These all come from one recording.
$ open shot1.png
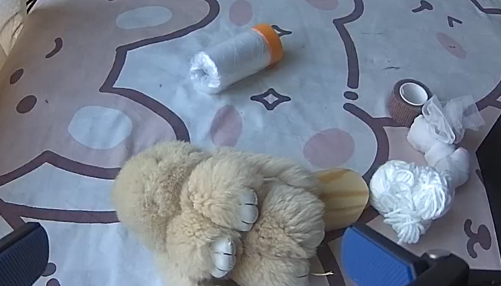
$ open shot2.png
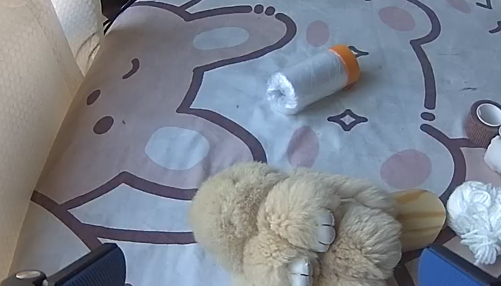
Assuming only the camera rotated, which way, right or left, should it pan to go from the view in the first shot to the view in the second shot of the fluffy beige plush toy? Left.
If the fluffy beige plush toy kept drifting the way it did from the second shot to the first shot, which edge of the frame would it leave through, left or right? Left.
